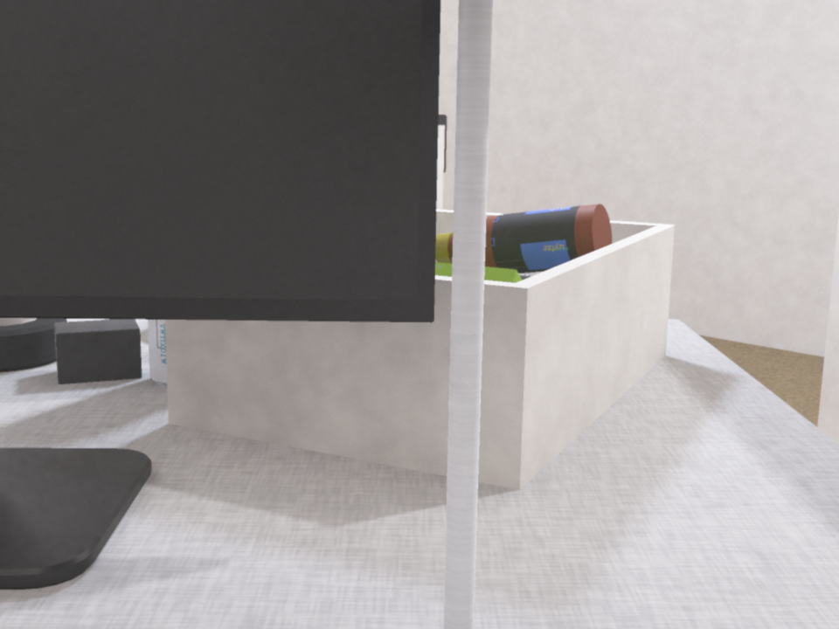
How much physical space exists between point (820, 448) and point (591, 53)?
3725 mm

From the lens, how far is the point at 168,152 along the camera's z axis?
49.8cm

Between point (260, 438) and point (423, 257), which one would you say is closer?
point (423, 257)

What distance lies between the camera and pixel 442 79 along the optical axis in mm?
4744

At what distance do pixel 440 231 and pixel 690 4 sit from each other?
3.234 metres

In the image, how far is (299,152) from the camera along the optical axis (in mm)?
500

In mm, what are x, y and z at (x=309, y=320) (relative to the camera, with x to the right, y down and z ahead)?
(-56, 3, 518)

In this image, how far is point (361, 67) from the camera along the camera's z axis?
49.3 cm

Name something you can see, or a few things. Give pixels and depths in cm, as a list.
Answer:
- bottle [538, 238]: 82.4 cm

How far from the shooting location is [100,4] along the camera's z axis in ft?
1.586

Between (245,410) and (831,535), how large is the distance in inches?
14.35

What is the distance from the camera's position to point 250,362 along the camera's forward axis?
2.168 feet

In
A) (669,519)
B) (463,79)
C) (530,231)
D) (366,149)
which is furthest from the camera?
(530,231)

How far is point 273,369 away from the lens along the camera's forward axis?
2.144 ft

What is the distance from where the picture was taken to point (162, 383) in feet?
2.579

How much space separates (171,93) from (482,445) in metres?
0.265

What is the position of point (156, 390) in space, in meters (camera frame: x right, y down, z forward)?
(-0.204, 0.059, 0.781)

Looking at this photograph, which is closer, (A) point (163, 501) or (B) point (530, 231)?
(A) point (163, 501)
